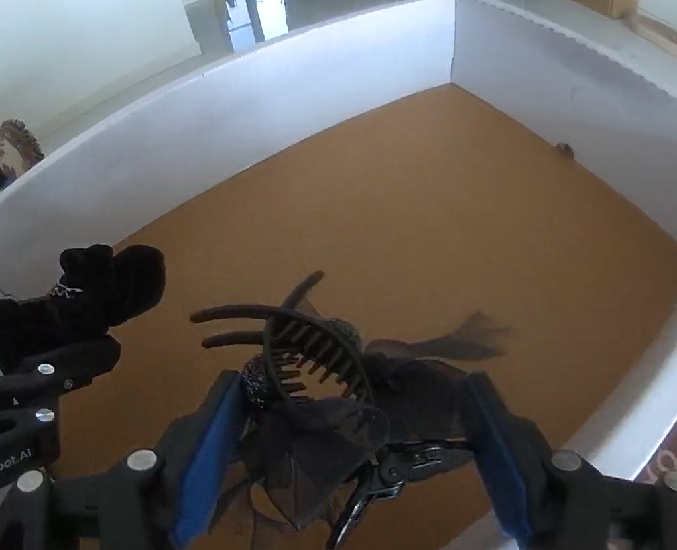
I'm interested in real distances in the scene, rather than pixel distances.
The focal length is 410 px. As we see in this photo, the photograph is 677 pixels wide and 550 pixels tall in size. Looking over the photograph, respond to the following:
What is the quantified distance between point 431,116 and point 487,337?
0.212 metres

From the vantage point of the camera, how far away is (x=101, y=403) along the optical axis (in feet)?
0.717

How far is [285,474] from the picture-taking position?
0.097 meters

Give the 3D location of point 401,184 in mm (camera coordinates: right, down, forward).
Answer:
(46, -66, 290)

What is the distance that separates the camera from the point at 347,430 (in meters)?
0.098

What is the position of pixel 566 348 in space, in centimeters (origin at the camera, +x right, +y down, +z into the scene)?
(12.7, 4.1, 20.1)

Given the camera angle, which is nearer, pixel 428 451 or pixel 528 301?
pixel 428 451

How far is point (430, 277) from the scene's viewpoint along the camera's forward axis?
0.790ft

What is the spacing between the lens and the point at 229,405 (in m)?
0.098

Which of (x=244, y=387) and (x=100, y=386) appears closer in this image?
(x=244, y=387)

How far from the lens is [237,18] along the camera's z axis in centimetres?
221.1

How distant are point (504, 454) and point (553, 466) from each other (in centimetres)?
1.2

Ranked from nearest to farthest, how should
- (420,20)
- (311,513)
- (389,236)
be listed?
(311,513)
(389,236)
(420,20)

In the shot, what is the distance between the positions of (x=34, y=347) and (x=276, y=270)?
155 mm

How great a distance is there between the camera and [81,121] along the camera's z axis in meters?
1.657

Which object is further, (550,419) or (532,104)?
(532,104)

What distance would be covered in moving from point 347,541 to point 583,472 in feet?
0.446

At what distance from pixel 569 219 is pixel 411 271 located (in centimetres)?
12.2

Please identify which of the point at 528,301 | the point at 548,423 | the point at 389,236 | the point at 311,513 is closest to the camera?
the point at 311,513

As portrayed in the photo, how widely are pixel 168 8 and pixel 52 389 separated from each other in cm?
206.9

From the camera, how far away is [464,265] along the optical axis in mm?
242

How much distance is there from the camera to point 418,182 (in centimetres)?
28.8

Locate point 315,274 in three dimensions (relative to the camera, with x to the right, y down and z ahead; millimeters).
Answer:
(-14, 0, 249)
